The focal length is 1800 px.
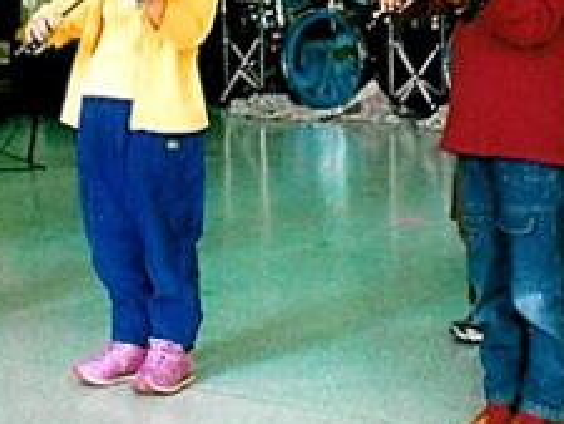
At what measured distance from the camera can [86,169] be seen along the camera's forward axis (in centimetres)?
393

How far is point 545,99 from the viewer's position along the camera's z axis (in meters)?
3.27

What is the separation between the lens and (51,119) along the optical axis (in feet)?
36.0

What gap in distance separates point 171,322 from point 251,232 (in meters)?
2.28

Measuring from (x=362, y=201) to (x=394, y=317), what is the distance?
223 cm

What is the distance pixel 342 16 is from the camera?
1083cm

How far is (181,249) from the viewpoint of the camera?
3.94 meters

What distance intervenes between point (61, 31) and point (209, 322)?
3.58 feet

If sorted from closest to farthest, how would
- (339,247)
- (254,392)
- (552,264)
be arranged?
(552,264) < (254,392) < (339,247)

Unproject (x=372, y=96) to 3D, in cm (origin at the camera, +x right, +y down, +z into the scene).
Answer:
(53, -68, 1058)

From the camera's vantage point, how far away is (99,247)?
3974 mm

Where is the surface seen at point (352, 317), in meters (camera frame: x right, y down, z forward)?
(0.18, 0.28, 4.74)

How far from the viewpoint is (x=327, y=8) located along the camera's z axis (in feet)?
35.7

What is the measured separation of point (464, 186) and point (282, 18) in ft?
26.3

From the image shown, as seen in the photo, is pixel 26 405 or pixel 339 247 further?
pixel 339 247

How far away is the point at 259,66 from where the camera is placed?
11.5 m

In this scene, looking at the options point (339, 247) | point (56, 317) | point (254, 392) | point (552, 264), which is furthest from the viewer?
point (339, 247)

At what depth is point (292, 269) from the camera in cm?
547

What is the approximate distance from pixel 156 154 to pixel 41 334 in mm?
920

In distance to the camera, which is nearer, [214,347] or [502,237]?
[502,237]

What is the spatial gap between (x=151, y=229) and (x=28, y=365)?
0.59m

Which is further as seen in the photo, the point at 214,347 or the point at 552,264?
the point at 214,347

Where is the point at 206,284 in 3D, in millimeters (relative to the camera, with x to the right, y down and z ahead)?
(-219, 211, 5245)
